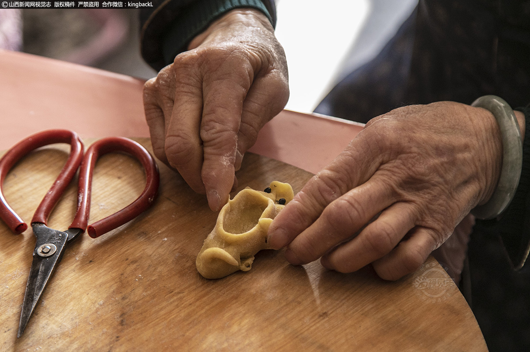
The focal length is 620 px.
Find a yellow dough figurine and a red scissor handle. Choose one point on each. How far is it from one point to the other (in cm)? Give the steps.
Yellow dough figurine: at (242, 230), depth ≈ 39.0 cm
Red scissor handle: at (87, 185), depth ≈ 42.5 cm
Gap in the image plane ≈ 11.0 cm
Depth gap = 42.5 - 39.0 = 3.5 cm
Distance = sqrt(gap in the image plane^2 + depth gap^2) = sqrt(11.0^2 + 3.5^2) = 11.5 cm
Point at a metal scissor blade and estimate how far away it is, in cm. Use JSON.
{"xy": [41, 270], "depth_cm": 36.5}
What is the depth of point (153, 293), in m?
0.361
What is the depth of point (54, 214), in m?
0.414
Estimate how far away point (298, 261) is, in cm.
36.5
